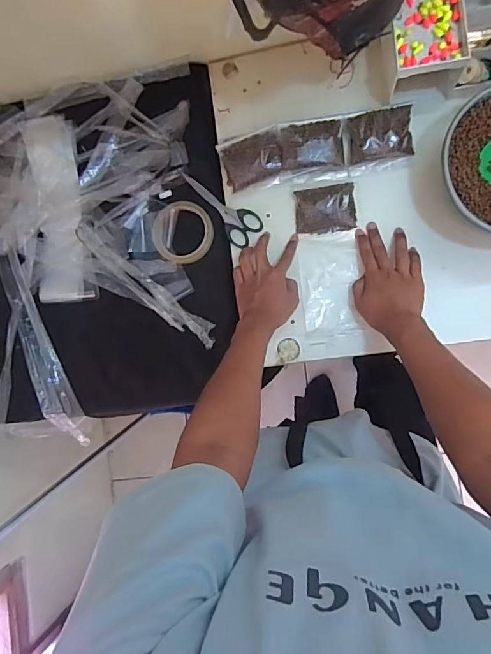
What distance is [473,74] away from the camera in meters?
0.603

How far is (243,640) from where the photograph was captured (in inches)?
8.90

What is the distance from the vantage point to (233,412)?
44.6 cm

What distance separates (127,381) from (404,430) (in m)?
0.420

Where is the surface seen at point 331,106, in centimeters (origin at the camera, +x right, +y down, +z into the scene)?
(13.5, -34.7, 69.1)

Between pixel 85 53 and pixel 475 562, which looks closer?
pixel 475 562

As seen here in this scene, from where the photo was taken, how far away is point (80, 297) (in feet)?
2.324

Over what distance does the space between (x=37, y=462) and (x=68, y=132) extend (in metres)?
0.821

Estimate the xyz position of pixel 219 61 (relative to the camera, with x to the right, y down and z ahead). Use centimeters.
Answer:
(-4.3, -43.5, 72.1)

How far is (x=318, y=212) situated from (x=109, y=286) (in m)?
0.343

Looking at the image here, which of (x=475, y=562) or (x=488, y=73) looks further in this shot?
(x=488, y=73)

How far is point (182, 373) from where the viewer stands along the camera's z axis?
67.9 cm

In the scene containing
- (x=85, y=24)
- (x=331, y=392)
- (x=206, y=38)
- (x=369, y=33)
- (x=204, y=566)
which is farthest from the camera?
(x=331, y=392)

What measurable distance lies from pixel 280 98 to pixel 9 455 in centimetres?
97.7

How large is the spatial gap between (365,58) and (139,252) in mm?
455

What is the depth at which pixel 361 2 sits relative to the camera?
0.491 m

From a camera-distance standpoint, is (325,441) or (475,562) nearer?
(475,562)

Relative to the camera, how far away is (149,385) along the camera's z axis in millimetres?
690

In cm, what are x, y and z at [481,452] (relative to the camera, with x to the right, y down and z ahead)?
(20.6, 10.9, 38.3)

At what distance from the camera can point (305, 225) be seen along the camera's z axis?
675 millimetres

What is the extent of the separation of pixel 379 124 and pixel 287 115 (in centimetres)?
15.0

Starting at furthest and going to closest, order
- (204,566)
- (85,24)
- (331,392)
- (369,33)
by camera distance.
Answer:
(331,392) → (85,24) → (369,33) → (204,566)

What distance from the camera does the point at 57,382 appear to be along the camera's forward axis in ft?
2.296
